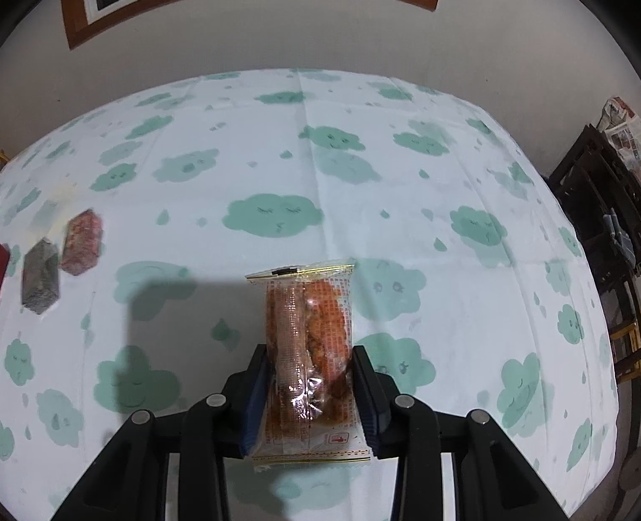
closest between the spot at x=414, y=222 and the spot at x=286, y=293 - the spot at x=286, y=293
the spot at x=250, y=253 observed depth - 6.5 inches
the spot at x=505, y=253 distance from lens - 7.7 inches
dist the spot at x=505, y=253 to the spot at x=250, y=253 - 8.6 inches
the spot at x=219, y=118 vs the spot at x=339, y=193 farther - the spot at x=219, y=118
